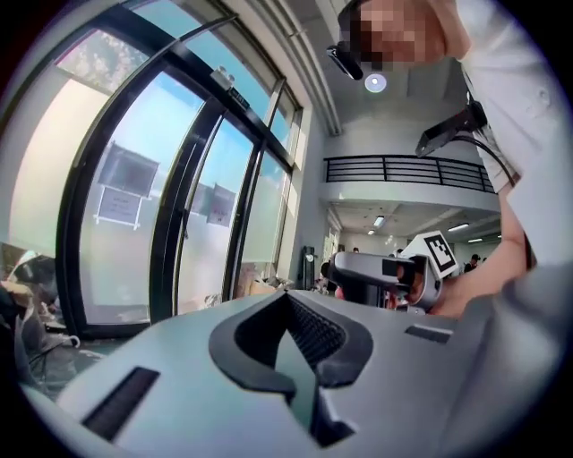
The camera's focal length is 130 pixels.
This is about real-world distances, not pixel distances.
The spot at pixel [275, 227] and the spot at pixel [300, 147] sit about 1.52 m from each other.
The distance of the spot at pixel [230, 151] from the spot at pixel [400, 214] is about 4.07 m.
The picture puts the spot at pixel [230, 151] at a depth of 1.22 m.
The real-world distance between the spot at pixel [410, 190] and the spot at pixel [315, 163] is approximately 2.05 m.
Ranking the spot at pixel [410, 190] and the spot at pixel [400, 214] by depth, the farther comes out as the spot at pixel [400, 214].
